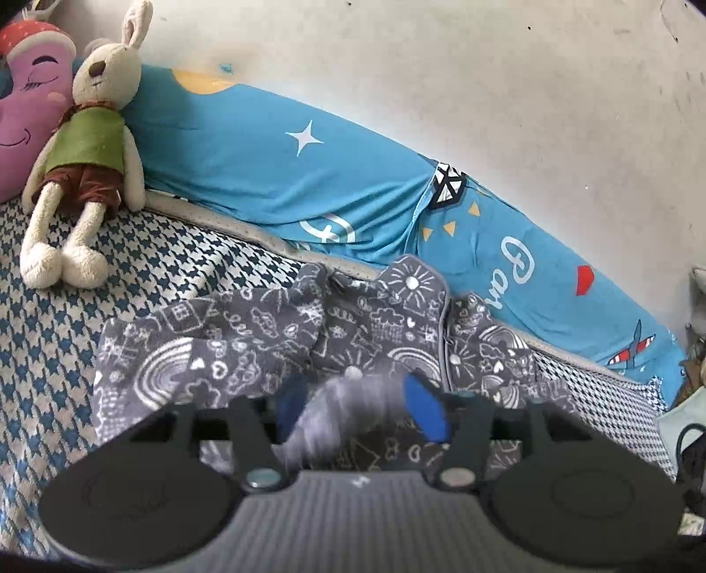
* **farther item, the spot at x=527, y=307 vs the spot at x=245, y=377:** spot at x=527, y=307
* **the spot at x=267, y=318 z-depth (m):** 0.285
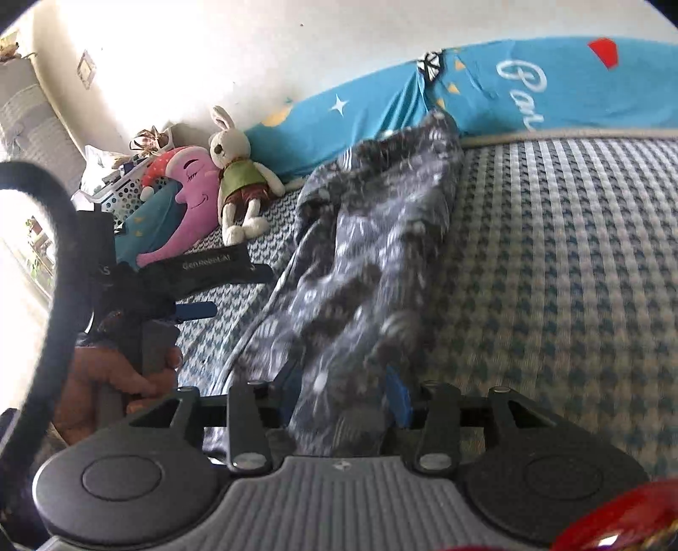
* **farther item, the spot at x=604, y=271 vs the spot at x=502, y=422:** spot at x=604, y=271
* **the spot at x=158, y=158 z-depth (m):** 0.744
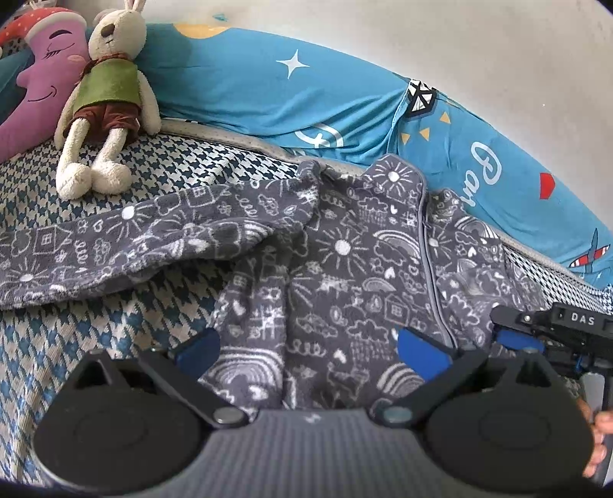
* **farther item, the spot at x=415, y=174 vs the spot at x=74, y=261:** spot at x=415, y=174
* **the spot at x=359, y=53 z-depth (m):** 0.393
